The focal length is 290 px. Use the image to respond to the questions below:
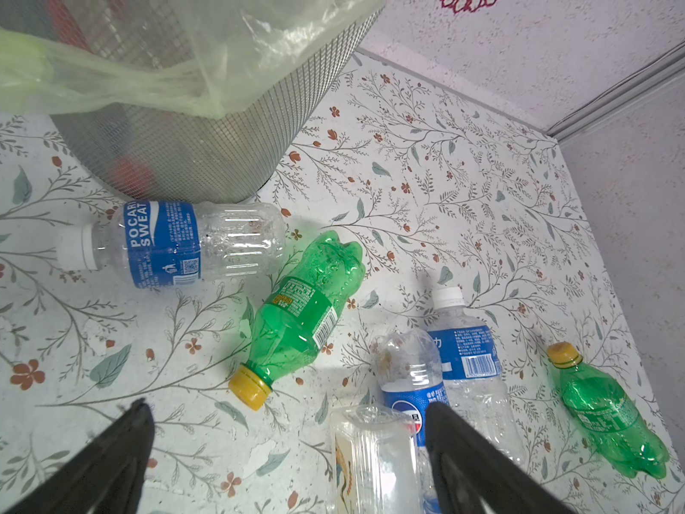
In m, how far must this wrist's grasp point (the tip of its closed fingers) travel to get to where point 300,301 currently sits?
0.134

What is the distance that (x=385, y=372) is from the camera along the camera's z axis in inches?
11.08

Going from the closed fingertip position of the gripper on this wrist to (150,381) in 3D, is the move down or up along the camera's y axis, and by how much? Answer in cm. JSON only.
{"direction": "down", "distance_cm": 4.0}

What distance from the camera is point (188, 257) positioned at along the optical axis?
0.191m

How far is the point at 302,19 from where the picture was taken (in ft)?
0.318

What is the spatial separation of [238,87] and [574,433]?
0.546 m

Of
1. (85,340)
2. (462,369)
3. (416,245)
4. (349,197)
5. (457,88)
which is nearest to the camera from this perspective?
(85,340)

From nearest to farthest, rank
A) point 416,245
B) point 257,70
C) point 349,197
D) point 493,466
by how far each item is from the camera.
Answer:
1. point 493,466
2. point 257,70
3. point 349,197
4. point 416,245

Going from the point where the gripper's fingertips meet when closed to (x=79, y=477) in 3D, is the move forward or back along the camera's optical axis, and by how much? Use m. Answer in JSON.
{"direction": "back", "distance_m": 0.039}

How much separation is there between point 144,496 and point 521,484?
236mm

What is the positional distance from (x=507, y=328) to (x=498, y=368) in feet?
0.471

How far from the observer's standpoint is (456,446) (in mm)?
85

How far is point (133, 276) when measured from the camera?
17.8cm

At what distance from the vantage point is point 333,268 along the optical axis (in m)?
0.249

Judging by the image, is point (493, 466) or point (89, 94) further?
point (89, 94)

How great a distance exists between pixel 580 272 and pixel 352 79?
0.498m

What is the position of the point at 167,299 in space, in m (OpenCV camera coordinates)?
(-0.149, 0.034, 0.224)

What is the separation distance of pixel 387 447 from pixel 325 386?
7.4 cm

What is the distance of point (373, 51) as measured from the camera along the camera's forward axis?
1.689ft

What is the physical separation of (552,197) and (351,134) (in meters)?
0.440

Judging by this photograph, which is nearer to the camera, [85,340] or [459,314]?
[85,340]

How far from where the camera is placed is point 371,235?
0.359 m

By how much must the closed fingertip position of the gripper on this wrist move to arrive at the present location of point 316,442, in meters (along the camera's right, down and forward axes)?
(-0.009, 0.103, 0.159)

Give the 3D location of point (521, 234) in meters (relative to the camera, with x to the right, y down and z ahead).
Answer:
(0.284, -0.035, 0.520)

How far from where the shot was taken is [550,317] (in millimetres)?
486

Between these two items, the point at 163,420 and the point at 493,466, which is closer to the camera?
the point at 493,466

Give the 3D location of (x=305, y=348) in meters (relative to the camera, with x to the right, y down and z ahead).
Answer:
(-0.030, 0.065, 0.219)
